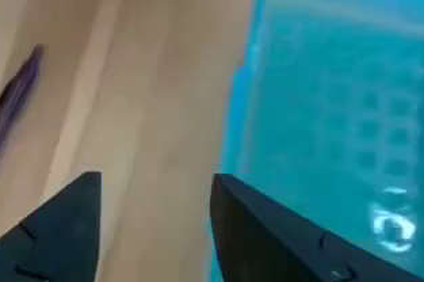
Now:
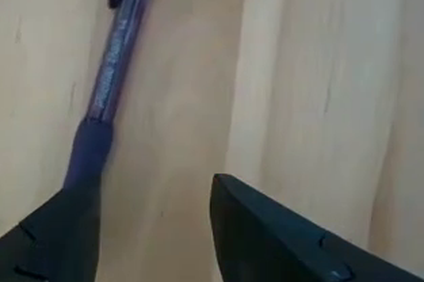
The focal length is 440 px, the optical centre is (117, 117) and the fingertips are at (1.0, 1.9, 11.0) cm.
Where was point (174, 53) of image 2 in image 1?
[16, 158]
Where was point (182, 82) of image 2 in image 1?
[17, 174]
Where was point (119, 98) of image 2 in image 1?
out of view
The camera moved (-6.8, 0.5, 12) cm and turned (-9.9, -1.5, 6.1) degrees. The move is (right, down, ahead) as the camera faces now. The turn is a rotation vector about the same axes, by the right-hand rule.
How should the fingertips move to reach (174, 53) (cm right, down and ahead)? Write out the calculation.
Match in image 1: (16, 158)
Lens distortion: small
Without the rotation = (16, 158) rotated by (9.9, 1.5, -6.1) degrees = (29, 92)
Shift in x = 29 − 174 = -145 px
Pixels from centre = 29 − 117 = -88 px
Depth = (focal length × move right − pixels from centre × move ahead) ÷ shift = (440 × (-6.8) − (-88) × 12) ÷ (-145) = (-2992 − (-1056)) ÷ (-145) = -1936 ÷ (-145) = 13.4 cm
Right of the camera = (x − centre x) × depth ÷ focal length = (174 − 117) × 13.4 ÷ 440 = 1.7 cm
Down from the camera = (y − centre y) × depth ÷ focal length = (53 − 117) × 13.4 ÷ 440 = -1.9 cm
Offset = (right, down, depth) − fingertips = (1.7, -1.9, 13.4) − (1.0, 1.9, 11.0) = (0.7, -3.8, 2.4) cm
Would closing now pinch that exact spot? no
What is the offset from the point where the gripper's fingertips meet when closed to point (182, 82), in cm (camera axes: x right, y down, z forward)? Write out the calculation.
Match in image 1: (17, 174)
Lens distortion: small
Without the rotation = (17, 174) rotated by (9.9, 1.5, -6.1) degrees = (32, 107)
Shift in x = 32 − 182 = -150 px
Pixels from centre = 32 − 117 = -85 px
Depth = (focal length × move right − pixels from centre × move ahead) ÷ shift = (440 × (-6.8) − (-85) × 12) ÷ (-150) = (-2992 − (-1020)) ÷ (-150) = -1972 ÷ (-150) = 13.1 cm
Right of the camera = (x − centre x) × depth ÷ focal length = (182 − 117) × 13.1 ÷ 440 = 1.9 cm
Down from the camera = (y − centre y) × depth ÷ focal length = (82 − 117) × 13.1 ÷ 440 = -1.0 cm
Offset = (right, down, depth) − fingertips = (1.9, -1.0, 13.1) − (1.0, 1.9, 11.0) = (0.9, -2.9, 2.1) cm
Would closing now pinch that exact spot? no
